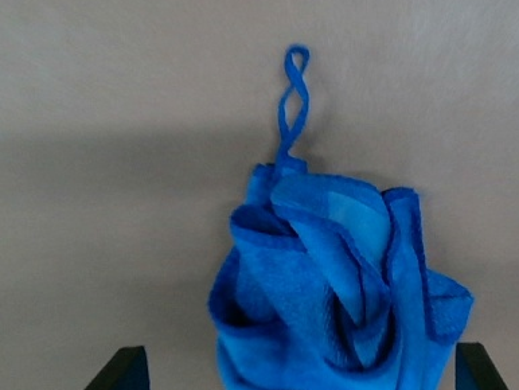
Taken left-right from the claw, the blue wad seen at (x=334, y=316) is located 0.010 m right.
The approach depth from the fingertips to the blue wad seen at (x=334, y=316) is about 0.051 m.
